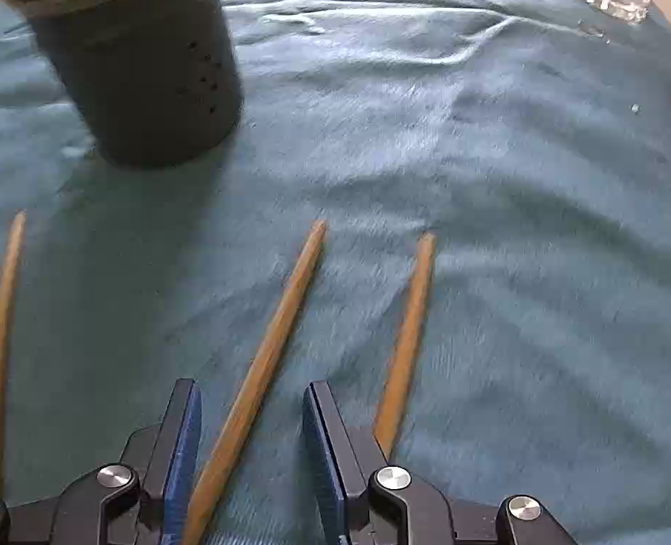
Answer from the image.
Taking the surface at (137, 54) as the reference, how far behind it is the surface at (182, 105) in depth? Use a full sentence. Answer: Along the optical axis, the surface at (182, 105) is offset behind the surface at (137, 54) by 2.9 centimeters.
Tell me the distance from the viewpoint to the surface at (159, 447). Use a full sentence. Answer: The surface at (159, 447) lies at roughly 8.5 centimeters from the camera.
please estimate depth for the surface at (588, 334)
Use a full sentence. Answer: Looking through the camera, the surface at (588, 334) is about 13.7 centimeters away.
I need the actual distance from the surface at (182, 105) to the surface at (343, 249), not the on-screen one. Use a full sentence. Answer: The distance separating the surface at (182, 105) and the surface at (343, 249) is roughly 8.3 centimeters.
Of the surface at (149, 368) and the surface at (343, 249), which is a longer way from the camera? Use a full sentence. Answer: Between the surface at (149, 368) and the surface at (343, 249), the object deeper in the scene is the surface at (343, 249).
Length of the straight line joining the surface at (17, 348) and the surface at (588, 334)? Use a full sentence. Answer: The surface at (588, 334) lies at a distance from the surface at (17, 348) of about 21.1 centimeters.
